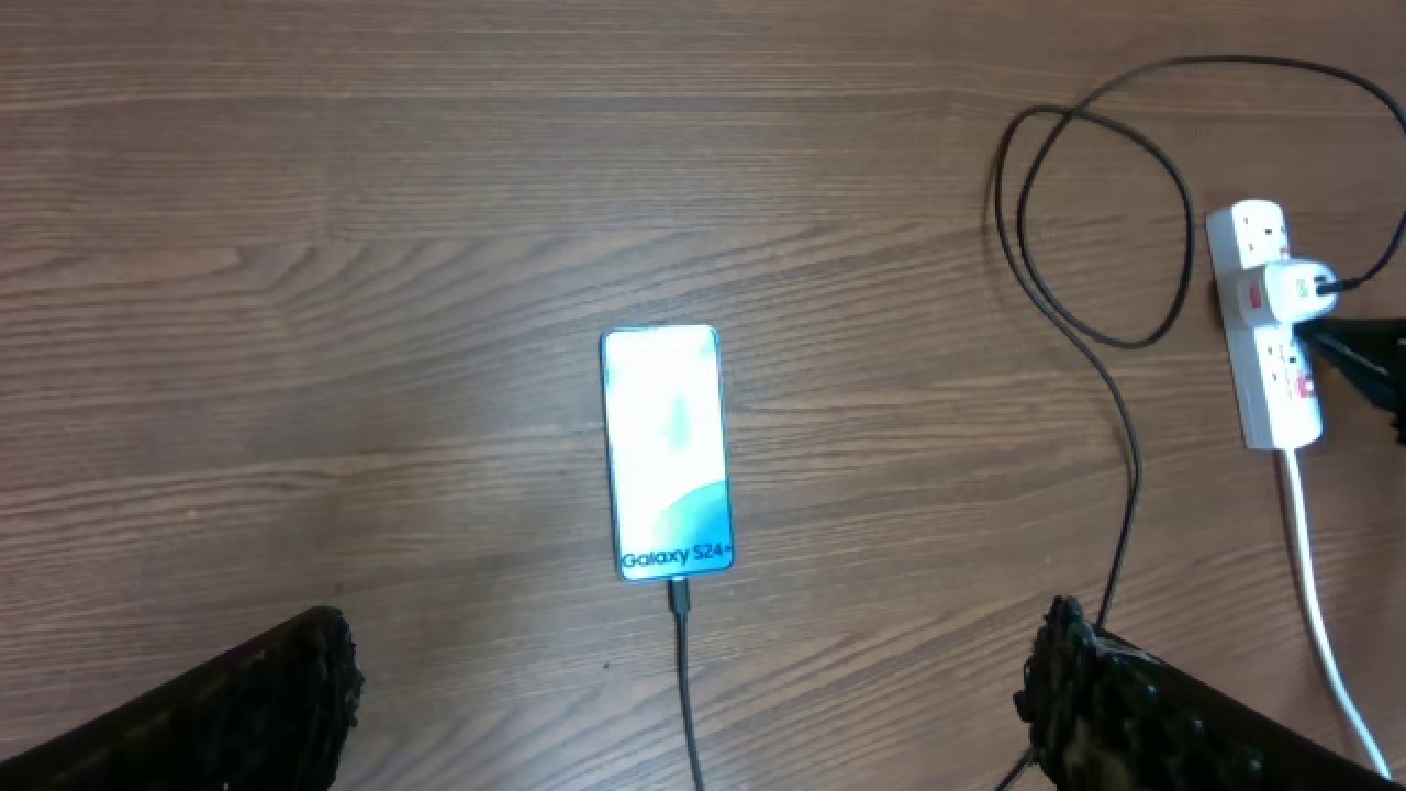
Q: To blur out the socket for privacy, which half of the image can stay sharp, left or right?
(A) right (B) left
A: (B) left
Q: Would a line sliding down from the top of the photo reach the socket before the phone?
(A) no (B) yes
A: (B) yes
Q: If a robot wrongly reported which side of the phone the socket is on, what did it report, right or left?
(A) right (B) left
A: (B) left
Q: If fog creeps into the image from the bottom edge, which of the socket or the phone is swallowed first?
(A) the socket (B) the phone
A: (B) the phone
